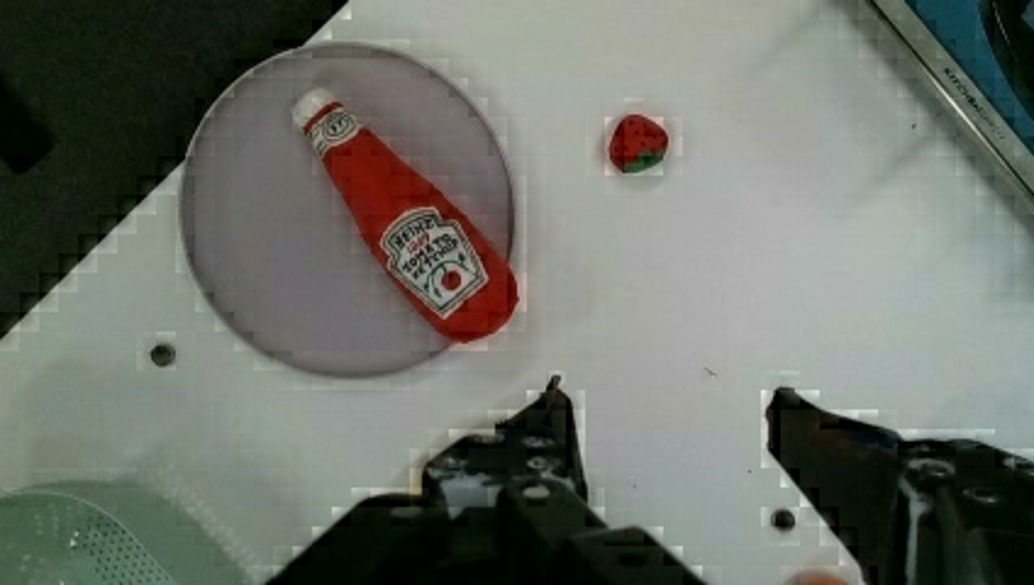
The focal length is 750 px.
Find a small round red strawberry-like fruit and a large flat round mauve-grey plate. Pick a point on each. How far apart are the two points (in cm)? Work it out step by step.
Small round red strawberry-like fruit: pixel (637, 142), depth ≈ 55.2 cm
Large flat round mauve-grey plate: pixel (257, 293), depth ≈ 53.3 cm
Offset in the image plane ≈ 29.3 cm
Depth offset = 55.2 − 53.3 = 1.9 cm
Total distance = √(offset in the image plane² + depth offset²) = √(29.3² + 1.9²) = 29.4 cm
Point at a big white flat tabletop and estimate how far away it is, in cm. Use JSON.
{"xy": [732, 281], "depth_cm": 56.4}
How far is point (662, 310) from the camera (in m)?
0.559
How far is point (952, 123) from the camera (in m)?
0.572
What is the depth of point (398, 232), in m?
0.501
